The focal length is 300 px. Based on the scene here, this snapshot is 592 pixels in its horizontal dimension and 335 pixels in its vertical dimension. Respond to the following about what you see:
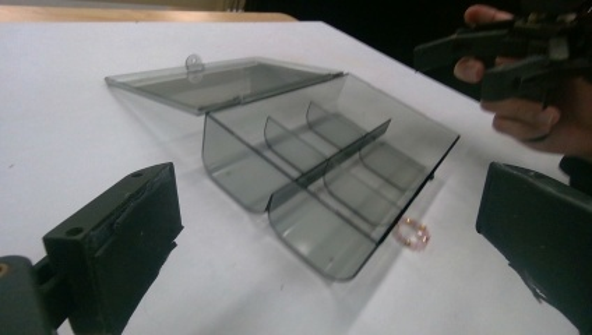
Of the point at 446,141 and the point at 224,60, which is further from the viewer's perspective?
the point at 224,60

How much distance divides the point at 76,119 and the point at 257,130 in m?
0.13

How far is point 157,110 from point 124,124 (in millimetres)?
30

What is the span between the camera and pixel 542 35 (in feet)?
0.79

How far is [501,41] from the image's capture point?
0.26 meters

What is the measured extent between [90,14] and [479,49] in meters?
0.46

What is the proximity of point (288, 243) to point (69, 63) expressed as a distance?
24.7 cm

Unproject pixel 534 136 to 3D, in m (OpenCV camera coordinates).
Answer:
(0.227, -0.030, 0.286)

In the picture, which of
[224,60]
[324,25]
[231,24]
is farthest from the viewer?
[324,25]

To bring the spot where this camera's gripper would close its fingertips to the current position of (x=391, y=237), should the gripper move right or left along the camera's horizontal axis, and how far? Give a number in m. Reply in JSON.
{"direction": "right", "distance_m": 0.056}

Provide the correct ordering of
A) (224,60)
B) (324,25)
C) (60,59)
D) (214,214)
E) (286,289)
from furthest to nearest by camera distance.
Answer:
(324,25) > (224,60) > (60,59) > (214,214) > (286,289)

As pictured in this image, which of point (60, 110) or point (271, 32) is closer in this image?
point (60, 110)

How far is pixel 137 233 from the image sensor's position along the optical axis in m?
0.07

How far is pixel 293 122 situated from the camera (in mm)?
274

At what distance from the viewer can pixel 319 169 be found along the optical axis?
0.21 metres

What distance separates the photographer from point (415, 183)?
0.874 ft

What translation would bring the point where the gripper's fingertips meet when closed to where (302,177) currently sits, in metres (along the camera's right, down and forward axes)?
(-0.006, 0.005, 0.081)

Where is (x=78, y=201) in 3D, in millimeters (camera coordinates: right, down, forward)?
(-117, 18, 162)

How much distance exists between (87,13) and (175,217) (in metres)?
0.45

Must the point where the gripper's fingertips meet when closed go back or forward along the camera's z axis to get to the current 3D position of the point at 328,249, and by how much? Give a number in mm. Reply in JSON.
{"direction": "forward", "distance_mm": 48}

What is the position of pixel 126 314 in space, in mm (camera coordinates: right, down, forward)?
(-36, 31, 64)

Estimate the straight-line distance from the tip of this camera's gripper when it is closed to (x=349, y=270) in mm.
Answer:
71

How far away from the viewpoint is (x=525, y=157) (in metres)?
0.40

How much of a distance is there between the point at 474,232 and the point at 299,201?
0.545 feet

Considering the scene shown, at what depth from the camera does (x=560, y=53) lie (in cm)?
21.8

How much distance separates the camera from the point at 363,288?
0.567ft
